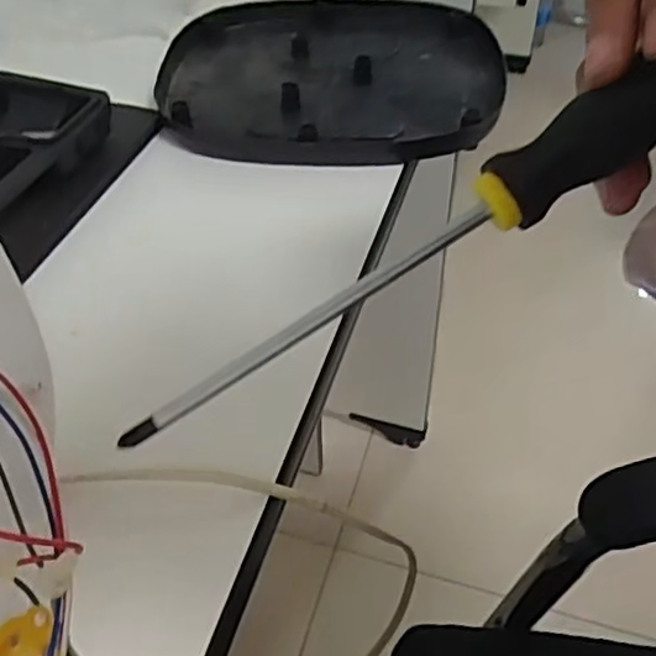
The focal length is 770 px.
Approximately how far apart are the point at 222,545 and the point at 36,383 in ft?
0.32

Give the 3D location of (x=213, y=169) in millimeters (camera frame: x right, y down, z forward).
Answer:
(-70, -97, 465)

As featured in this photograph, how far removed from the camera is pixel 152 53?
580 millimetres

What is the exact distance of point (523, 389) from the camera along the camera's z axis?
955mm

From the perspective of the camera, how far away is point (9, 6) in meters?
0.63

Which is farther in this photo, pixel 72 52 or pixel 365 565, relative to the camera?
pixel 365 565

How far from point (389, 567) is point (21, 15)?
2.646 feet

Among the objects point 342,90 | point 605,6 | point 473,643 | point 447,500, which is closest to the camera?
point 605,6

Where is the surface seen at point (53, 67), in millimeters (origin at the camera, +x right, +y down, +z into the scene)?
(-215, -204, 588)

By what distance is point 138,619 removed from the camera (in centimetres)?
27.5

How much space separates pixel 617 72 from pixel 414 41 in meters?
0.37

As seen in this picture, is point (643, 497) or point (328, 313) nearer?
point (328, 313)

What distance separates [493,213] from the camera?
0.21 m

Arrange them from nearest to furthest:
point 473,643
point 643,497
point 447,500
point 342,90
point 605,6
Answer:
point 605,6, point 643,497, point 342,90, point 473,643, point 447,500

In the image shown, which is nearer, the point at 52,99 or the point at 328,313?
the point at 328,313

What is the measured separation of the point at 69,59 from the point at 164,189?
21.0 centimetres

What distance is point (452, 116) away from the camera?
1.610ft

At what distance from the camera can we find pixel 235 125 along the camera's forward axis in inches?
19.02

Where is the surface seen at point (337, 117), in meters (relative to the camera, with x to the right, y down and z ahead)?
(0.006, -0.129, 0.471)

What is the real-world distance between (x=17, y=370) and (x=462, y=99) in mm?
337

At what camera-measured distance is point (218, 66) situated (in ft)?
1.75

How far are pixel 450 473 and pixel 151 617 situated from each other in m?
0.77

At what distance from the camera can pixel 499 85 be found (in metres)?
0.50
